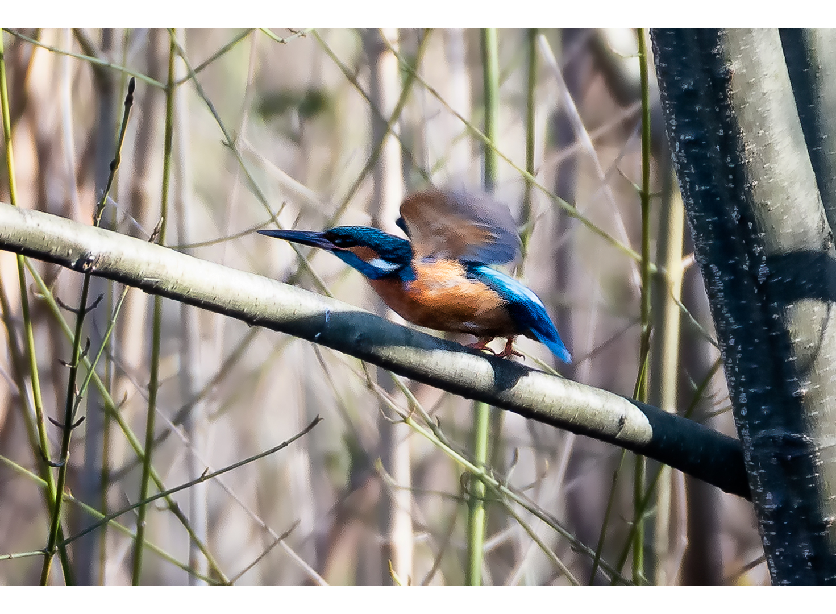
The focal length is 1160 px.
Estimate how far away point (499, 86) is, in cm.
63.3
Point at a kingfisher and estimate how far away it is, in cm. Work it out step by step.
Pixel: (446, 267)
Opposite edges: (258, 232), (567, 349)
Size in pixels = √((567 − 258)² + (349 − 232)²) = 330 px
True size ≈ 16.3 cm
Distance from the camera = focal length × true size / size in pixels = 1160 × 16.3 / 330 = 57.3 cm
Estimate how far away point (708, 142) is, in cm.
51.0
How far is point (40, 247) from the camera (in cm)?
44.0
